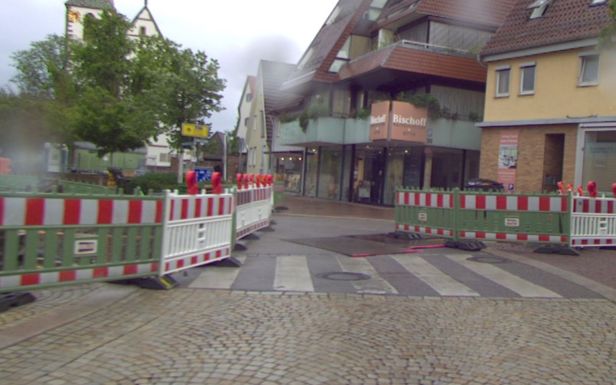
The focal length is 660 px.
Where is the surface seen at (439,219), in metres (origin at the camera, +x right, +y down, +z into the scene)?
(2.69, 0.53, 13.36)

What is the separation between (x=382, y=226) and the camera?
1772 centimetres

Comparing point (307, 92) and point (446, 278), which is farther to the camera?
point (307, 92)

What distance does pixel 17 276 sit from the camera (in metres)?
6.38

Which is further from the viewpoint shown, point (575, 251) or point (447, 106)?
point (447, 106)

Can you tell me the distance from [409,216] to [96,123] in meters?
23.2

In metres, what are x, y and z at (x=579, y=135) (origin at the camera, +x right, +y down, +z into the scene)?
(9.51, -1.91, 22.47)

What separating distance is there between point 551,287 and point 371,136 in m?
22.2

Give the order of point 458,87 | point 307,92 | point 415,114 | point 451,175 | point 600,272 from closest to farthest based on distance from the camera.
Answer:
point 600,272
point 415,114
point 458,87
point 451,175
point 307,92

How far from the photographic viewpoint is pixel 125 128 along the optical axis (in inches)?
1212

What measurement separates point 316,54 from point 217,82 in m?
8.43

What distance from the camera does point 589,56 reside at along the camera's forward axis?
22.6 metres

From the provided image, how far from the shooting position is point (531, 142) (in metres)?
24.3

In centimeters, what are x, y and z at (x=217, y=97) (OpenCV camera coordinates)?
(-415, -424, 3092)

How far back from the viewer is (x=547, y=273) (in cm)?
943

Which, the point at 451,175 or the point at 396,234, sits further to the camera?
the point at 451,175

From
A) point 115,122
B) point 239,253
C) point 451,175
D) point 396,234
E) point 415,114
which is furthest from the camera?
point 451,175

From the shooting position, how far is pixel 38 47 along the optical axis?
217 ft

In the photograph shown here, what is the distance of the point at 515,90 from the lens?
82.6 ft

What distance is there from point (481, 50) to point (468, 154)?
909 cm

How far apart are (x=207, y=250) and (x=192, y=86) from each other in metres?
22.5

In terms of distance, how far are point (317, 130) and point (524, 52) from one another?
11944mm

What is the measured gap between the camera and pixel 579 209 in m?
12.1
